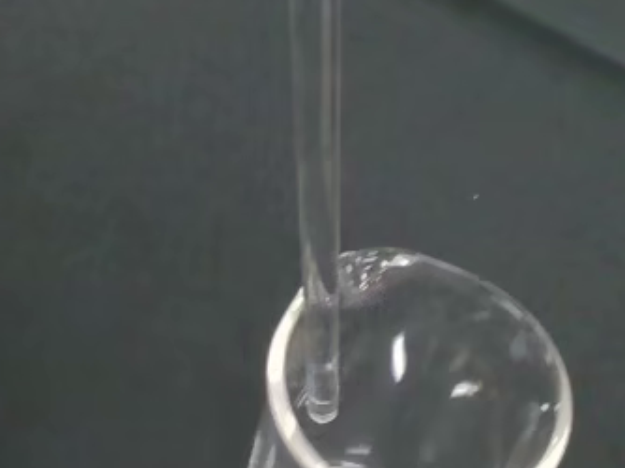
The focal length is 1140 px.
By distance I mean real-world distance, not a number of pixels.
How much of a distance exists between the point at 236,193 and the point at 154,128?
4.3 centimetres

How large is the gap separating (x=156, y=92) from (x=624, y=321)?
192mm

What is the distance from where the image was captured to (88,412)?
13.65 inches

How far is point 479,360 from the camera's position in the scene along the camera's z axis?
0.28 meters

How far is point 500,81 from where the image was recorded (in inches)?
18.87

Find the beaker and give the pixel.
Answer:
(408,457)

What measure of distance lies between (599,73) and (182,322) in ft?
0.73

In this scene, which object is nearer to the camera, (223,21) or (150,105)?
(150,105)

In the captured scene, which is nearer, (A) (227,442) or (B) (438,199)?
(A) (227,442)

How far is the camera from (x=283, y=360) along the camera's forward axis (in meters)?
0.25

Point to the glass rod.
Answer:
[313,120]

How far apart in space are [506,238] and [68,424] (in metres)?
0.17

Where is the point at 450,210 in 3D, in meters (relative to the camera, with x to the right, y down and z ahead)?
(0.051, -0.009, 0.427)

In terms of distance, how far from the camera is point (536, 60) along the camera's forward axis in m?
0.49

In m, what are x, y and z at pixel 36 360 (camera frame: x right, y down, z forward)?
(-0.087, 0.040, 0.356)

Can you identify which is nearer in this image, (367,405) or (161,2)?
(367,405)

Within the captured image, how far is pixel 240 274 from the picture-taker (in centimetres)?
39.1

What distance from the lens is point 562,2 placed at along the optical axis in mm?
521

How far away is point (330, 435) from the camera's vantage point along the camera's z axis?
304 mm
